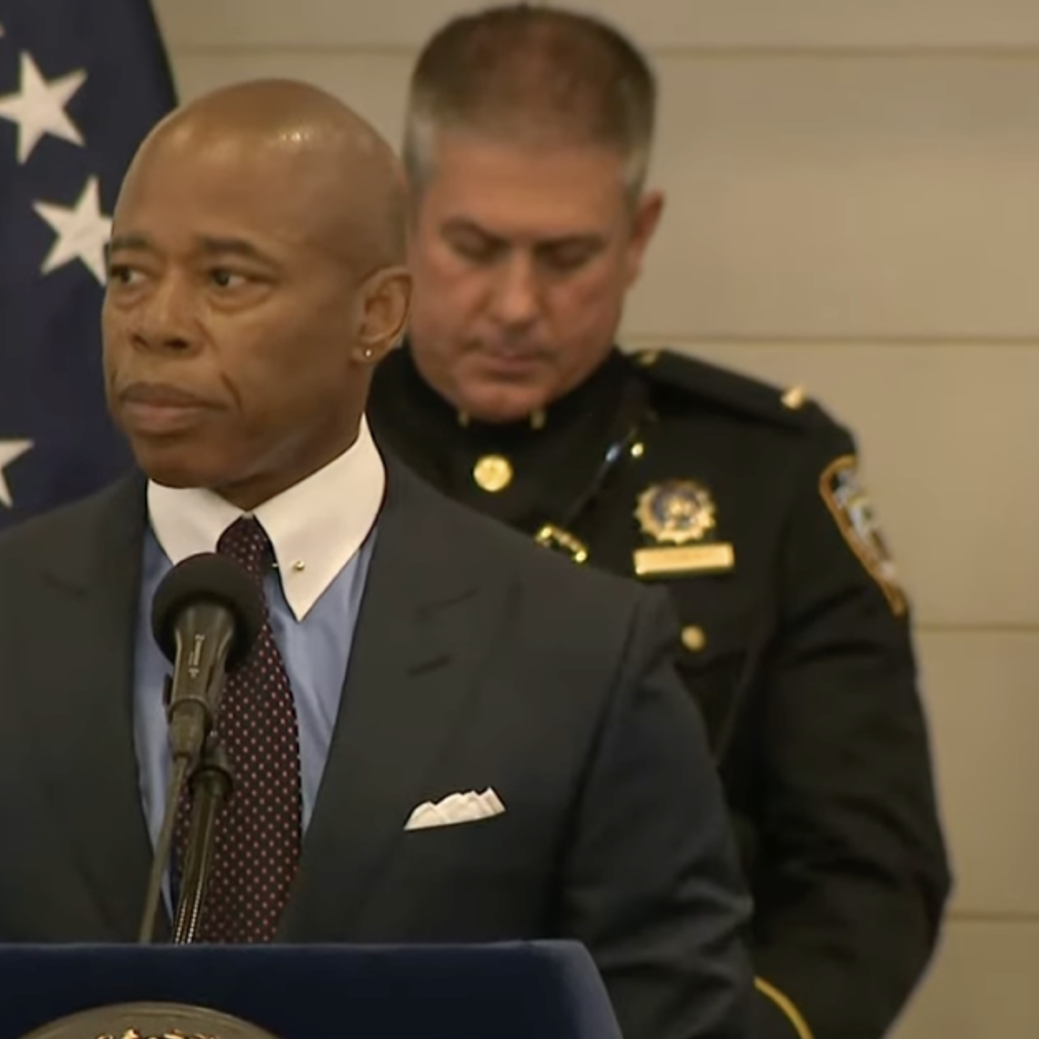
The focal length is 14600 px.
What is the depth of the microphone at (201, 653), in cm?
756.1
